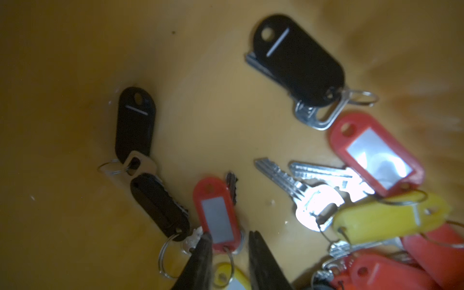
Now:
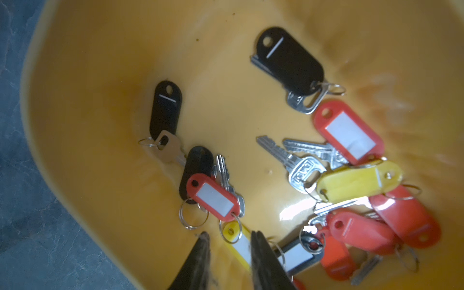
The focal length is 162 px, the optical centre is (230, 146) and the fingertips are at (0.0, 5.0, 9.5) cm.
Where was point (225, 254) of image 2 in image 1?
out of view
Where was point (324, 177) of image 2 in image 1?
[343, 212]
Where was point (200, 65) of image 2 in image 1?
[178, 67]
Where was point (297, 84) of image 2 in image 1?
[307, 92]
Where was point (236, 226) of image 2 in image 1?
[228, 270]
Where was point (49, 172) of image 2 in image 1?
out of view
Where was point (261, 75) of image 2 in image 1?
[260, 79]
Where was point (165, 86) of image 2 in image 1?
[132, 94]
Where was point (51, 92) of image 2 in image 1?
out of view
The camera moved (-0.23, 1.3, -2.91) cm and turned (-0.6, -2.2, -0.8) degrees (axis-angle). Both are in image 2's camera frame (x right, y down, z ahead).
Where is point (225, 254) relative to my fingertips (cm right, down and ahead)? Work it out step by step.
Same point in image 1: out of view, so can't triangulate
Depth by eye ≈ 14.1 cm
Right of the camera ≈ -0.4 cm
Down from the camera ≈ 8.8 cm
From the fingertips = (right, down, depth) − fingertips = (-0.4, 8.8, 14.1) − (0.0, 5.0, 9.5) = (-0.4, 3.8, 4.6) cm
Is that point where the fingertips would close? no
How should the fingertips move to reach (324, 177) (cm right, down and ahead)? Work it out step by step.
Same point in image 1: (343, 212)
Lens distortion: small
Without the rotation = (343, 212) rotated by (0.6, 2.2, 0.8) degrees = (351, 213)
Shift in y = 213 − 177 = 36 px
Pixels from centre = 213 − 146 = 67 px
Depth = (focal length × move down − pixels from centre × move ahead) / shift = (162 × 1.3 − 67 × (-2.91)) / 36 = (210.6 − (-194.97)) / 36 = 405.57 / 36 = 11.3 cm
Right of the camera ≈ 6.6 cm
Down from the camera ≈ 2.0 cm
From the fingertips = (right, down, depth) − fingertips = (6.6, 2.0, 11.3) − (0.0, 5.0, 9.5) = (6.6, -3.0, 1.8) cm
Is that point where the fingertips would close? no
